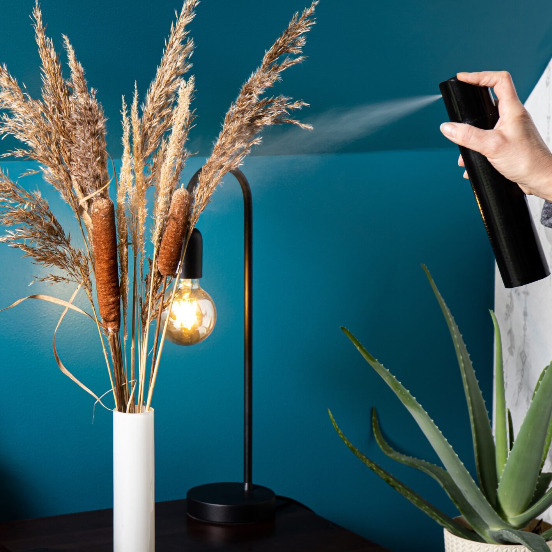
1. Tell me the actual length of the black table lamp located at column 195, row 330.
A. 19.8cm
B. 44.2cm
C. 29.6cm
B
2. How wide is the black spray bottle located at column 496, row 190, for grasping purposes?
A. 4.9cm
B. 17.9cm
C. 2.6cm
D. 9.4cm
A
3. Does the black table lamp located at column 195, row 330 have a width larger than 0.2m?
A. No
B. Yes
A
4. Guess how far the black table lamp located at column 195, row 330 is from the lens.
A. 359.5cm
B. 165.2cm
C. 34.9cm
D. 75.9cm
B
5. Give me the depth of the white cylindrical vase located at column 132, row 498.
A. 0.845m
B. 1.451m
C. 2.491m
B
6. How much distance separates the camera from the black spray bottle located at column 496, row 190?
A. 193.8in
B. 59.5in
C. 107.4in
B
